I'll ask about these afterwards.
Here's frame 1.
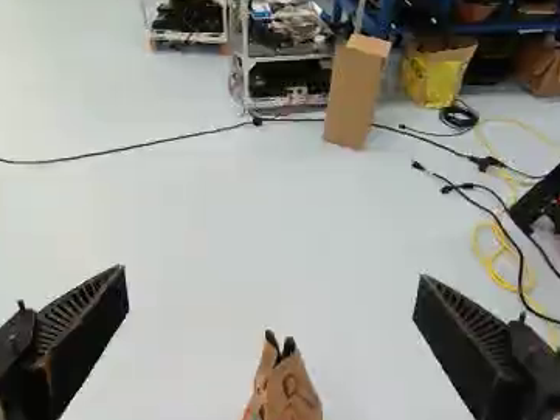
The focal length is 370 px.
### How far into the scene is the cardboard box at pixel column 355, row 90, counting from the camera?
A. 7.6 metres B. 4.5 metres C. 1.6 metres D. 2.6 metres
C

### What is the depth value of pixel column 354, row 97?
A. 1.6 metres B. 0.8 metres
A

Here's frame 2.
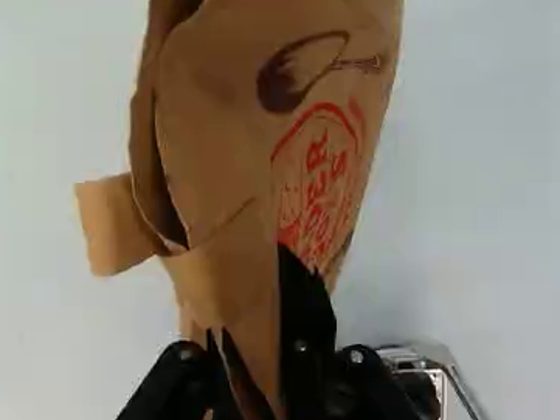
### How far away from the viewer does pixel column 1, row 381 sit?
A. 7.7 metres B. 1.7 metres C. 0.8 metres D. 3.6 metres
C

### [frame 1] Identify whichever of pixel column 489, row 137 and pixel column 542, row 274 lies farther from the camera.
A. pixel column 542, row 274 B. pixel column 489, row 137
B

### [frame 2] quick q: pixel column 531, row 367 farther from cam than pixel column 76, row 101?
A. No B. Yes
B

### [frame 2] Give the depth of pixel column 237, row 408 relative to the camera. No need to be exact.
0.1 metres

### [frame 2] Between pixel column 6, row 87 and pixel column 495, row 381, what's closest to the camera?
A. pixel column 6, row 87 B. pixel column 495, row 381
A

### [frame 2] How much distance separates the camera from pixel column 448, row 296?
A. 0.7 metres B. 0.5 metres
A

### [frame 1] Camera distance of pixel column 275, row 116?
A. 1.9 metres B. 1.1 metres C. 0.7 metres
A

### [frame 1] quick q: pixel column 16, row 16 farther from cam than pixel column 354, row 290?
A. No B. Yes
B

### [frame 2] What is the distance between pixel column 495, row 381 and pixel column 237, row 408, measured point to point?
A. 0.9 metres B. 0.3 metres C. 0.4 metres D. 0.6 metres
A

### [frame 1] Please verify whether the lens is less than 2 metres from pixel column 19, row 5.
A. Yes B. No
B

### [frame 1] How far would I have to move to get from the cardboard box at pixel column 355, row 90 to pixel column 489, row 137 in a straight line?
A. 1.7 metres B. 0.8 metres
B

